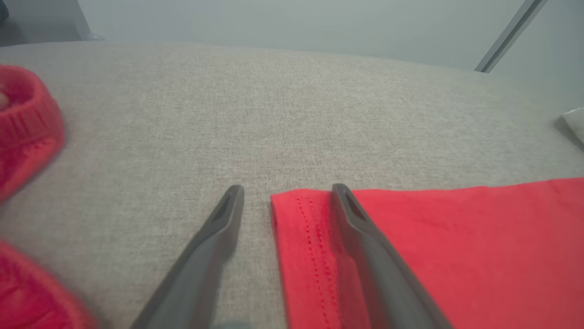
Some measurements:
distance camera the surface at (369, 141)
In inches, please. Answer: 5.7 in.
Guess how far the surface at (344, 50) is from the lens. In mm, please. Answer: 536 mm.
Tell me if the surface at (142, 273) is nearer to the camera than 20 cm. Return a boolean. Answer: True
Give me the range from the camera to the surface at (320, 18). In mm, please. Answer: 479 mm.
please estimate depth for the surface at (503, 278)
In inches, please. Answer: 3.7 in.
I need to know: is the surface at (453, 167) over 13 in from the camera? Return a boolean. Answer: False
